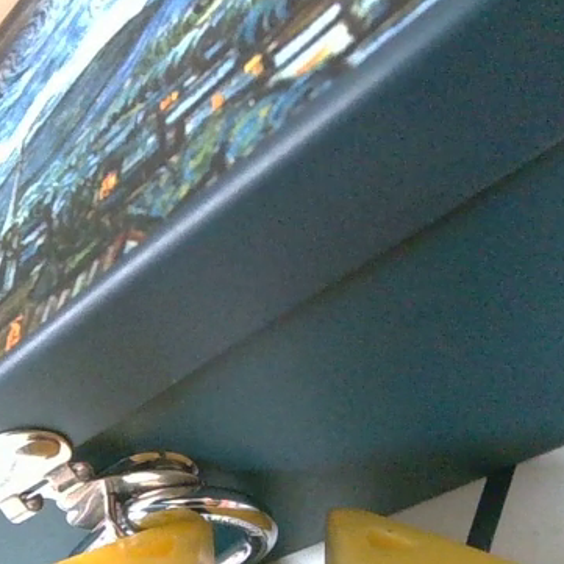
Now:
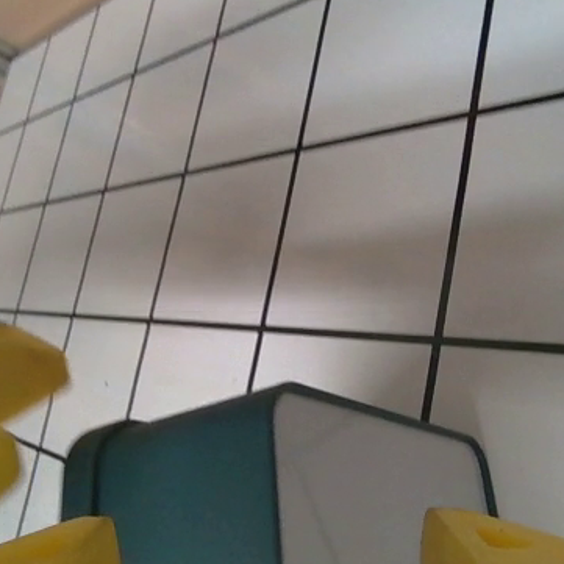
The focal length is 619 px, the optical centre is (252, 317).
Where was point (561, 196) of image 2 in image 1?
out of view
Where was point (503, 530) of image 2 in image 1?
on the gripper
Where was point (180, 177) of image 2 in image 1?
hidden
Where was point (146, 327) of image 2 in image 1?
hidden
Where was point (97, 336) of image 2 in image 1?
hidden
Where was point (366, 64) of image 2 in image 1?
out of view
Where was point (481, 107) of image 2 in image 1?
out of view
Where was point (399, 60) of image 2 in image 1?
out of view
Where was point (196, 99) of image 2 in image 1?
out of view
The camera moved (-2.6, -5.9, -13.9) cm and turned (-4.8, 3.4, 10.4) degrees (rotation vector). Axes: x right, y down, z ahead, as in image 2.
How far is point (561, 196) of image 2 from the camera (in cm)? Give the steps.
In image 1: out of view, so can't triangulate
Depth by eye ≈ 22.9 cm
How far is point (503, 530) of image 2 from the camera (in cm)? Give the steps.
In image 1: it moves with the camera, so can't triangulate
Depth by eye ≈ 8.0 cm
